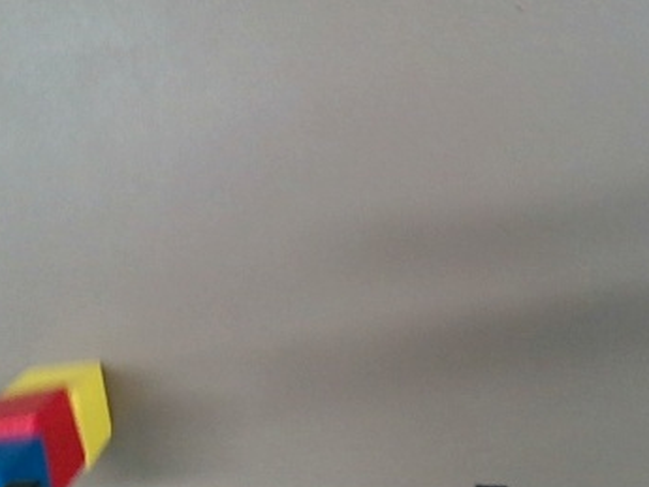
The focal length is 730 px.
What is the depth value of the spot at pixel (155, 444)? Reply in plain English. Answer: The spot at pixel (155, 444) sits 47.5 cm from the camera.
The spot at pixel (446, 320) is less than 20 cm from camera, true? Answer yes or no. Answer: No
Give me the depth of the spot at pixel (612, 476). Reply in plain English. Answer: The spot at pixel (612, 476) lies at roughly 47.7 cm from the camera.
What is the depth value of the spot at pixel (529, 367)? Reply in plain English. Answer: Looking through the camera, the spot at pixel (529, 367) is about 46.4 cm away.
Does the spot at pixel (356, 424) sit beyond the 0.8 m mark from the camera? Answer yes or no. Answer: No
